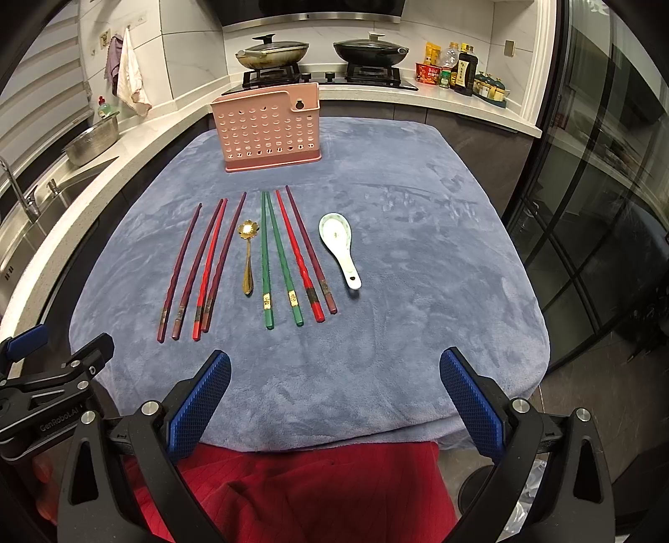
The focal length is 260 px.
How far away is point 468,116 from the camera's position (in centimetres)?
71.8

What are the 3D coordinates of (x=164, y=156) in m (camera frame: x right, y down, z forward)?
(-0.484, -0.351, 0.546)

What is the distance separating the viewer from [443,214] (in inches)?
14.00

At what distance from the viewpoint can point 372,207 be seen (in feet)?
1.189

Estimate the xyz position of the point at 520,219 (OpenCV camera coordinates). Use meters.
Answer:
(0.961, -0.321, 1.076)

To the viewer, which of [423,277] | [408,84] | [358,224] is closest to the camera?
[423,277]

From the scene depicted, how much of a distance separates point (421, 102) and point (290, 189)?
67.2cm

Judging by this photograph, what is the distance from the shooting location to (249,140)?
0.390 m

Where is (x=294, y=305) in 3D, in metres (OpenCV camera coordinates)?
(-0.042, 0.024, 0.259)

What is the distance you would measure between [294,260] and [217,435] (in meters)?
0.211

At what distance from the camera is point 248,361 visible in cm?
22.8

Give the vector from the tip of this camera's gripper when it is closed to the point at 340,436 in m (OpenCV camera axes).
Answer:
(0.003, 0.099, 0.068)

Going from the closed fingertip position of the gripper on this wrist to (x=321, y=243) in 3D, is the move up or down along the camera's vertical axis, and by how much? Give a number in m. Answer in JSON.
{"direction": "up", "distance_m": 0.083}

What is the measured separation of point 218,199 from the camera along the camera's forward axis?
1.260 ft

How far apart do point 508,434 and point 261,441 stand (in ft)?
0.669

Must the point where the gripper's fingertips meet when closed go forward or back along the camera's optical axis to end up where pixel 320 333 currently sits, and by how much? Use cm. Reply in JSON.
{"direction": "forward", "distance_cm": 11.7}

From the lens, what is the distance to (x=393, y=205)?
36.5cm

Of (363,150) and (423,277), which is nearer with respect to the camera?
(423,277)

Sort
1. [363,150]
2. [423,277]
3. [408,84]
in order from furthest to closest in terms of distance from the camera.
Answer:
1. [408,84]
2. [363,150]
3. [423,277]

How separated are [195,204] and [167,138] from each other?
0.398 m

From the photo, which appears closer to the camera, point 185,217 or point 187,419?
point 187,419

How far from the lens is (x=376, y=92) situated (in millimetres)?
691

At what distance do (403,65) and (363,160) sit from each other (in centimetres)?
109.7

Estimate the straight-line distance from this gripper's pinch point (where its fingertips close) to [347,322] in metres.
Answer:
0.125

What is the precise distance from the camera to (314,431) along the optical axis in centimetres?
19.7

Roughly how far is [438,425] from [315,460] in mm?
121

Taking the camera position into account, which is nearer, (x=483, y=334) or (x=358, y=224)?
(x=483, y=334)
